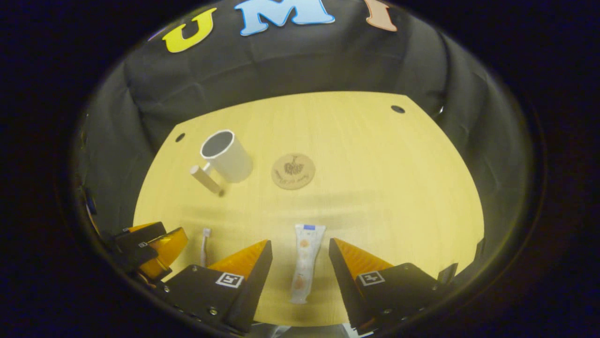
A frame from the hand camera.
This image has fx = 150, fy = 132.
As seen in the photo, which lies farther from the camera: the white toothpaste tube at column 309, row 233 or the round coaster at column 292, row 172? the round coaster
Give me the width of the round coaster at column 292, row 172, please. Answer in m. 0.093m
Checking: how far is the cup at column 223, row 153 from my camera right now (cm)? 24.4cm
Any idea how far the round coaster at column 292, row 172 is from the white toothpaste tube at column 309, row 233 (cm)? 14.7cm
